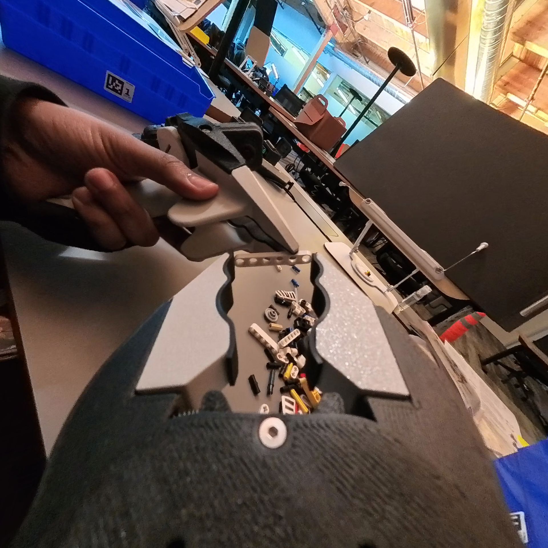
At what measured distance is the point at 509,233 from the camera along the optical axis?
40.2 centimetres

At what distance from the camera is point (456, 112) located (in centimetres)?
47.5

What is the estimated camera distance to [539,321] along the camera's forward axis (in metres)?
4.047

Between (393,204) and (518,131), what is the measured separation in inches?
9.69

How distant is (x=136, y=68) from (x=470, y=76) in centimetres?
543.7

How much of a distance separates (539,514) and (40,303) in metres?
0.475

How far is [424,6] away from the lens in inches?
103.42

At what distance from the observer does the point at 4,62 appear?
0.295 m

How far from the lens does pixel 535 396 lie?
356.3cm

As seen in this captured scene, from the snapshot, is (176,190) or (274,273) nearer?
(176,190)

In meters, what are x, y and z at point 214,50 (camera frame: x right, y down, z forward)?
(-0.785, -2.959, 3.046)

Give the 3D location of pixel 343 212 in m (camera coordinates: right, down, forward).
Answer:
(0.660, -0.579, 2.173)

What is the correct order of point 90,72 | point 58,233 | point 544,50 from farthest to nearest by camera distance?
point 544,50 > point 90,72 > point 58,233

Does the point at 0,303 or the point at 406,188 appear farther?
the point at 406,188

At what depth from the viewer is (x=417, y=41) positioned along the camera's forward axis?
435.9cm

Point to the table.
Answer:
(89,296)

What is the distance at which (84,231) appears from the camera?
157 millimetres

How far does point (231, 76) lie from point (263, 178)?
8.806ft
